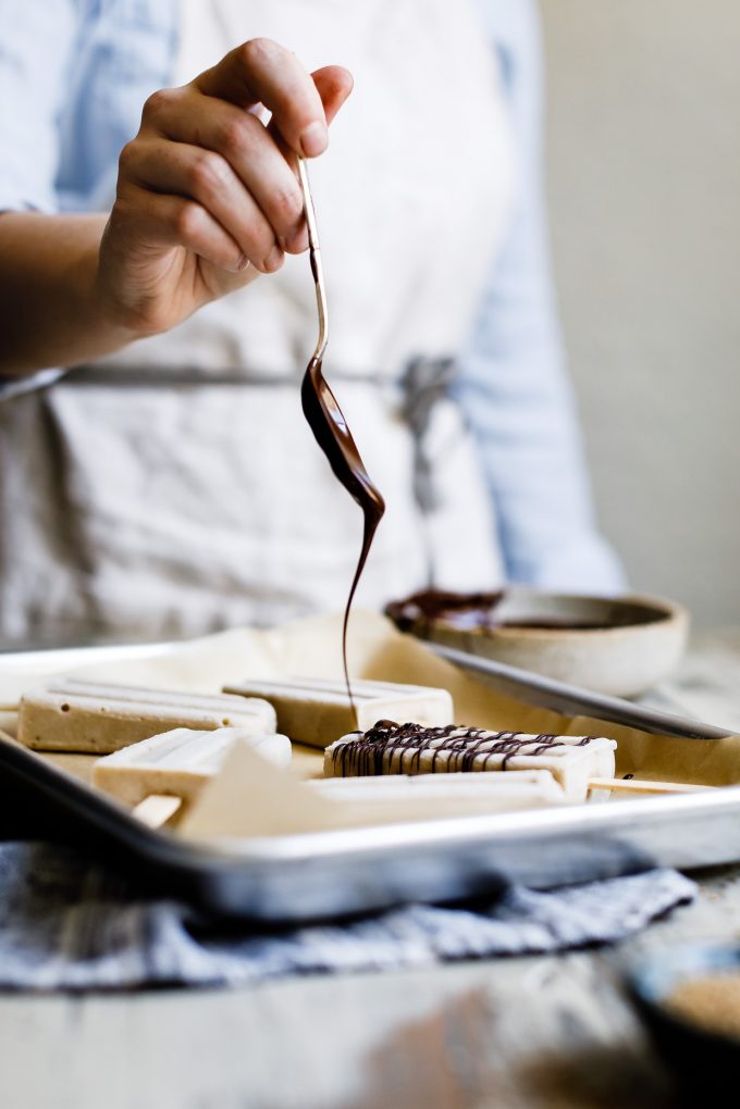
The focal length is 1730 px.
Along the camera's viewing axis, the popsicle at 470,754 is 527 mm out.
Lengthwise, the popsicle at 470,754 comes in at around 87 mm.
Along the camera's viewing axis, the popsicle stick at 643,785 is 504 mm out.
